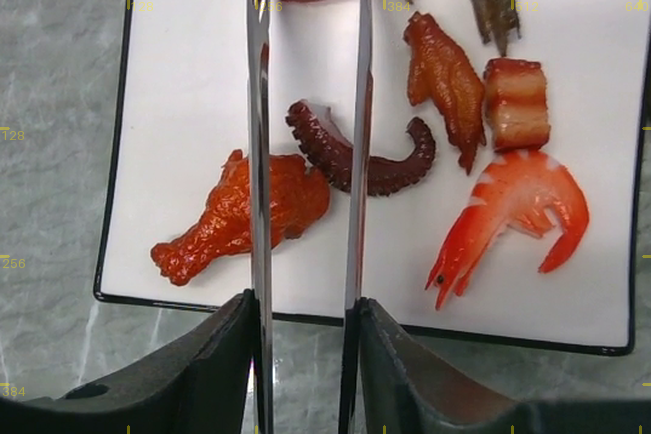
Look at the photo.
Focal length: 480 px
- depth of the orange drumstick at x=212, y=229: 18 cm
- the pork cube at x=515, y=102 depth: 18 cm
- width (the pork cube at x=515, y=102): 2 cm
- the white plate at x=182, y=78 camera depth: 20 cm
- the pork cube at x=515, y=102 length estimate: 3 cm
